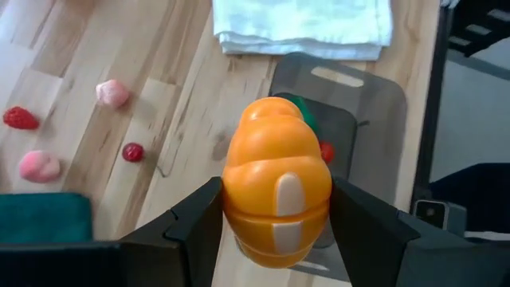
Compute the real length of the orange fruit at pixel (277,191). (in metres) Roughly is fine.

About 0.07 meters

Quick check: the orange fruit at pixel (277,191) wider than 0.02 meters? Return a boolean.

True

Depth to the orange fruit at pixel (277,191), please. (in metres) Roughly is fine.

About 0.09 meters

